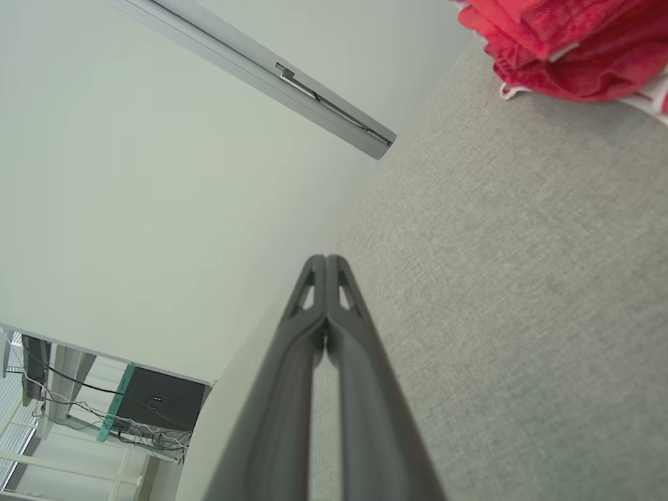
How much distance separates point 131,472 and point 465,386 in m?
2.999

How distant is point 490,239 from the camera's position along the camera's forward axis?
7.33 inches

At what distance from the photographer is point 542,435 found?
0.427ft

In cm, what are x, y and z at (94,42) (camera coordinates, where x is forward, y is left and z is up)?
(54.6, 40.5, 35.2)

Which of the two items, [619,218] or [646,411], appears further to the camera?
[619,218]

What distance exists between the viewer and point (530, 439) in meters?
0.133

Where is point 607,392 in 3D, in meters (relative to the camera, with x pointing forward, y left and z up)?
(0.117, -0.095, -0.050)

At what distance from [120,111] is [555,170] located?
71.7cm

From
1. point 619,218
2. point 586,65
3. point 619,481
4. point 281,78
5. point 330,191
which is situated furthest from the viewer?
point 330,191

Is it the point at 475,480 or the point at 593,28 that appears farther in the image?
the point at 475,480

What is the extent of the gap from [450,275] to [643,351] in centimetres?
9.6

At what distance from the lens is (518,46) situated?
5.50 inches

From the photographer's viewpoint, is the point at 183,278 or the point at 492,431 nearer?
the point at 492,431

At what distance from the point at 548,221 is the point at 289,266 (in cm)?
74.1

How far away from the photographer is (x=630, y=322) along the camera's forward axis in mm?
119

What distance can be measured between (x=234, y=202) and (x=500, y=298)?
0.670m

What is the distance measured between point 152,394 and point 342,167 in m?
1.884

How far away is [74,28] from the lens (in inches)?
20.89

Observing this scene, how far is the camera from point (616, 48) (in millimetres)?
142

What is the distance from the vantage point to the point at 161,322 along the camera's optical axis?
0.987 meters

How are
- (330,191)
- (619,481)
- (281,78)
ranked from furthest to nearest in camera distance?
(330,191)
(281,78)
(619,481)

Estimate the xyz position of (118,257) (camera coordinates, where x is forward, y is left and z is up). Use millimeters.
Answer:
(833, 540, -17)

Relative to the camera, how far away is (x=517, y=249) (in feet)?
0.555
